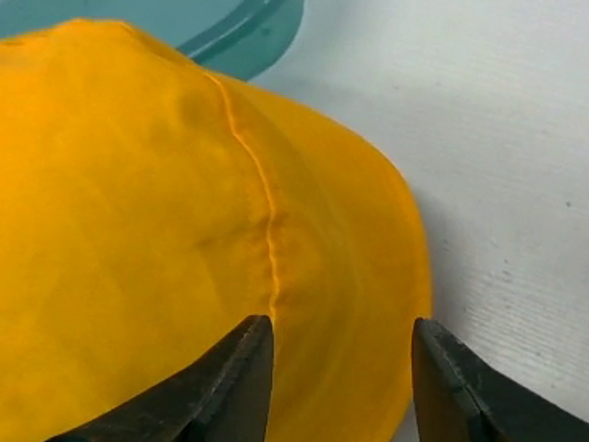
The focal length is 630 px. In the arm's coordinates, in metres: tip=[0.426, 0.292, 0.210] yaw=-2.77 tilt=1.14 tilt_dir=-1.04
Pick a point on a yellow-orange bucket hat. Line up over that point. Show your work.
Yellow-orange bucket hat: at (72, 203)
Going straight down, the gripper lands at: (457, 364)
Gap right in the image ~ -0.062 m
Gap up in the image ~ 0.029 m
Image right, in the arm's axes = (cos(yaw), sin(yaw)) = (cos(-2.77), sin(-2.77)) = (-0.932, -0.363)
Image up, in the arm's axes = (-sin(yaw), cos(yaw)) = (0.363, -0.932)
Move = gap right * image right + gap up * image up = -0.062 * (-0.932, -0.363) + 0.029 * (0.363, -0.932) = (0.068, -0.005) m
Target = tip + move = (0.426, 0.292) + (0.068, -0.005) = (0.494, 0.287) m
Distance to move = sqrt(0.068**2 + (-0.005)**2) = 0.068 m
Lined up before the move (within 0.02 m)? 0.068 >= 0.02, so no
